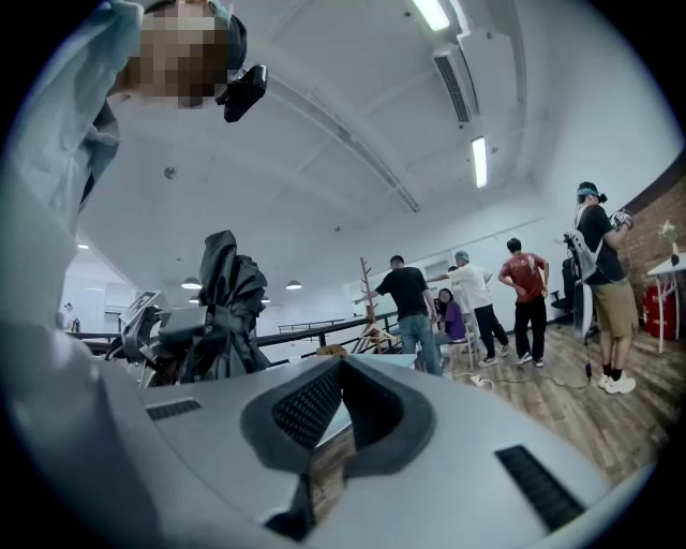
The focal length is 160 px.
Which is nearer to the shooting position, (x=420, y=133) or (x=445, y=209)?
(x=420, y=133)

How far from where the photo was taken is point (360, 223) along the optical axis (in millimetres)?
4893

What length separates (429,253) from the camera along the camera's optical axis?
12.678 ft

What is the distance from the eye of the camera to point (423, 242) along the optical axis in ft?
12.995

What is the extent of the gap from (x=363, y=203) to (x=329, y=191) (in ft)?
3.381

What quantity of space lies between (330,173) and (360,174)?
62.3cm

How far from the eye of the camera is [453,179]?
304.9 cm

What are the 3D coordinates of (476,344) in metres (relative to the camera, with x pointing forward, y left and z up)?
(2.331, -2.424, -1.297)

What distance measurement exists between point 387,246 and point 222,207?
448.0 cm

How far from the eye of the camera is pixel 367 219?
4.626 m

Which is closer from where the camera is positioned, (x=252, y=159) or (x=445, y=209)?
(x=252, y=159)

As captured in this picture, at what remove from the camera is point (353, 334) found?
4.504 meters

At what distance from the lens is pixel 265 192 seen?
3.081m

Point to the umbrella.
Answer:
(225, 288)

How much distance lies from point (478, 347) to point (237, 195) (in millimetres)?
5763

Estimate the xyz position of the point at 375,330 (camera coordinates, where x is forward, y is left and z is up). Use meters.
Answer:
(1.733, -0.353, -0.637)

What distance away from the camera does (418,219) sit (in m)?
4.067

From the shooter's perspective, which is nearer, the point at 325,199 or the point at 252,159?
the point at 252,159
